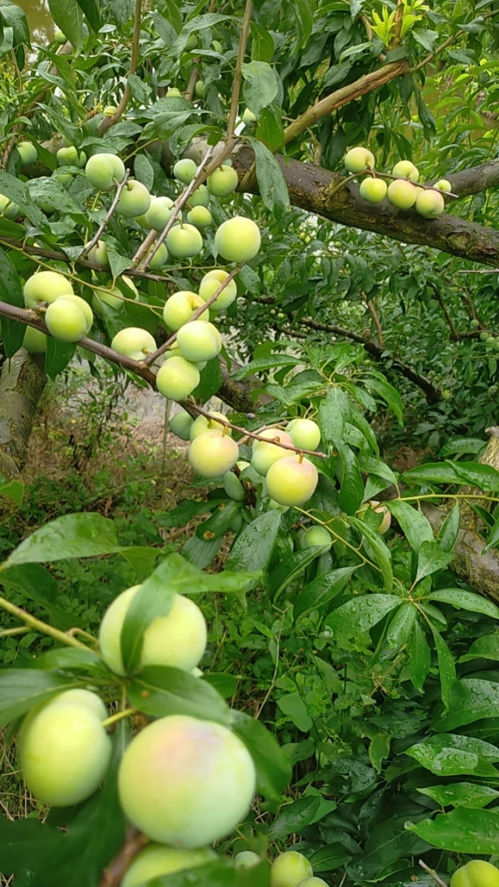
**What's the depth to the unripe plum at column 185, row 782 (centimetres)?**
approx. 22.2 cm

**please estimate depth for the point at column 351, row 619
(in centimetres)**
approx. 47.7 cm

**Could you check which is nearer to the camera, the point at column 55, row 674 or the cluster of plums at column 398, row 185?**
the point at column 55, row 674

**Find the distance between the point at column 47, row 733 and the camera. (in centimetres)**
approx. 23.8 cm

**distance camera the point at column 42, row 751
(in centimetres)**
approx. 23.7 cm

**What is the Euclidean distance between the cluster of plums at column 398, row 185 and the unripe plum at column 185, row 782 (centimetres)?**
approx. 73.8 cm

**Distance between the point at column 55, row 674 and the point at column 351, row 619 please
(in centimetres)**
approx. 27.1 cm

